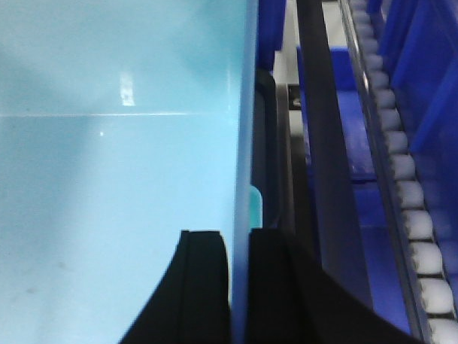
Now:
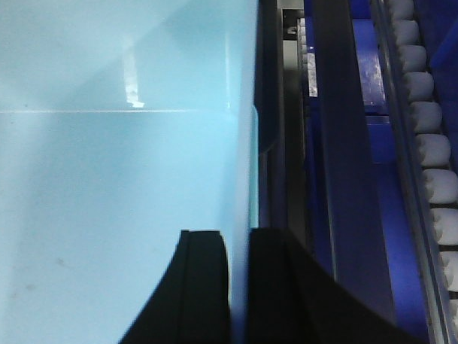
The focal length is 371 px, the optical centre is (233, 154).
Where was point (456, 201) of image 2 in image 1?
[441, 272]
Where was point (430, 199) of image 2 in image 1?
[417, 270]
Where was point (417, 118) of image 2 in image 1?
[402, 196]
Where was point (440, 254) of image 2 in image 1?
[428, 321]
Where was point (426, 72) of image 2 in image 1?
[408, 154]
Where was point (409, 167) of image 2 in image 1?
[398, 239]
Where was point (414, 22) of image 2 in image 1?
[395, 110]
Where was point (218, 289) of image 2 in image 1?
on the gripper
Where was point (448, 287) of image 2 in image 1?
out of view
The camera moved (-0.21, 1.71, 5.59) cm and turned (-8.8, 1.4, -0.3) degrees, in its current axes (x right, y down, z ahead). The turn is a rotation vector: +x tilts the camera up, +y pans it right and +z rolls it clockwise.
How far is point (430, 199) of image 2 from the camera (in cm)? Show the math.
Same point in image 1: (417, 270)
Lens distortion: small
Corrected for the turn = (417, 270) rotated by (8.8, -1.4, 0.3) degrees = (399, 210)
Parallax in x = 399 − 430 = -31 px
Pixels from centre = 399 − 233 = 166 px
Depth = (focal length × move right − pixels from centre × move ahead) ÷ parallax = (371 × (-0.21) − 166 × 5.59) ÷ (-31) = (-77.91 − 927.94) ÷ (-31) = -1005.85 ÷ (-31) = 32.4 cm
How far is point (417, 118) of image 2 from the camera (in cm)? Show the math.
Same point in image 1: (402, 196)
Lens distortion: small
Corrected for the turn = (402, 196) rotated by (8.8, -1.4, 0.3) degrees = (390, 140)
Parallax in x = 390 − 417 = -27 px
Pixels from centre = 390 − 233 = 157 px
Depth = (focal length × move right − pixels from centre × move ahead) ÷ parallax = (371 × (-0.21) − 157 × 5.59) ÷ (-27) = (-77.91 − 877.63) ÷ (-27) = -955.54 ÷ (-27) = 35.4 cm
